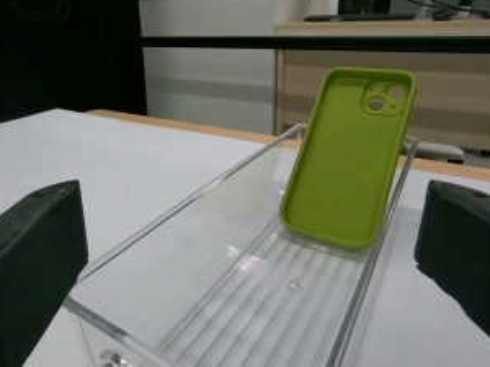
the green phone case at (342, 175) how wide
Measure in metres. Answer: 0.075
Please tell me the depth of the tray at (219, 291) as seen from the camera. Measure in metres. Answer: 0.228
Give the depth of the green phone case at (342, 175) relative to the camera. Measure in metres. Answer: 0.280
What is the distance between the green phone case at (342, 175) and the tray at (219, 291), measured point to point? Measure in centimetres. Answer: 13.3
